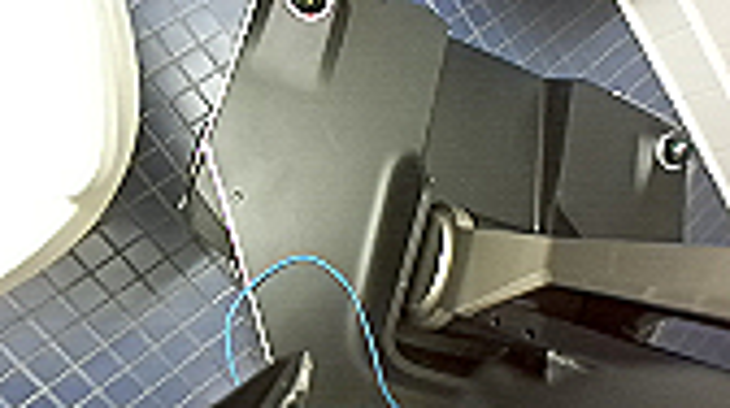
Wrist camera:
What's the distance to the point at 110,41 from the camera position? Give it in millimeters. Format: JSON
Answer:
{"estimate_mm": 249}
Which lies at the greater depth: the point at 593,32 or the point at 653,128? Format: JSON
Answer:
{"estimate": "point at 593,32"}
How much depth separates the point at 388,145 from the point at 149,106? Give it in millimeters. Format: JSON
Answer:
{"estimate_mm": 191}
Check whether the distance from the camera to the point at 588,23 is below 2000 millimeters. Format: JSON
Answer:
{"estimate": true}
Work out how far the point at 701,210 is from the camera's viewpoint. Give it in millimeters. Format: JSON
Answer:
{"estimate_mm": 929}
